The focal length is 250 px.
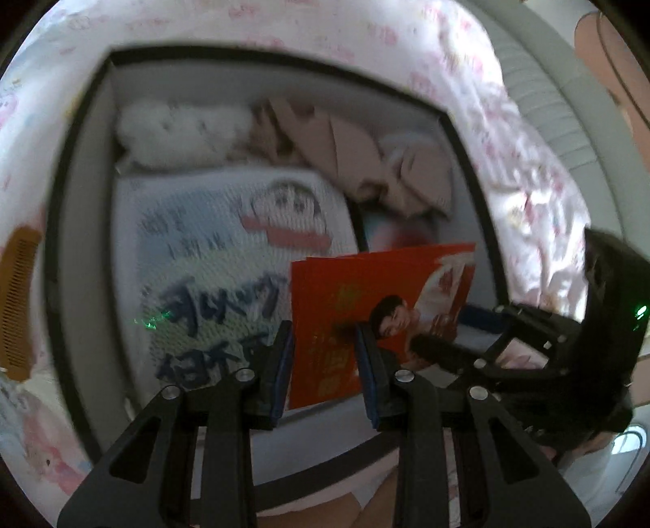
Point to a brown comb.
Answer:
(18, 301)

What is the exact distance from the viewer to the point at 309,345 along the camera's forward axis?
0.12m

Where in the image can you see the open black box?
[61, 244]

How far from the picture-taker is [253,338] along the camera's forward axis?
147 millimetres

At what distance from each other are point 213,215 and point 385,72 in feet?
1.36

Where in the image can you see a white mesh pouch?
(228,252)

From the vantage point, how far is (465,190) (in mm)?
228

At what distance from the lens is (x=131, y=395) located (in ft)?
0.37

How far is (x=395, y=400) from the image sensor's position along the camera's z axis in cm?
6.8

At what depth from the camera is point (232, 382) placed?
0.07 m

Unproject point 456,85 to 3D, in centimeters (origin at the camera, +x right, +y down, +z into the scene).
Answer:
(31.0, -42.6, 40.5)

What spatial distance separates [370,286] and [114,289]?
0.531ft

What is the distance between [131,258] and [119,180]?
6.4 cm

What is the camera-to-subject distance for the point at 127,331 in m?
0.12

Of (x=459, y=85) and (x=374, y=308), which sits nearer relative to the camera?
(x=374, y=308)

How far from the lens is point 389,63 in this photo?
0.35 m

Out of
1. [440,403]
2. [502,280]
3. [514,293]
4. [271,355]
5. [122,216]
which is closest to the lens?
[440,403]

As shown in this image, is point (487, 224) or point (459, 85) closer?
point (487, 224)

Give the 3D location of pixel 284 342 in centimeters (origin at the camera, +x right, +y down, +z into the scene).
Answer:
(-1.7, 3.2, 10.3)

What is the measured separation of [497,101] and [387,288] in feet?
2.18
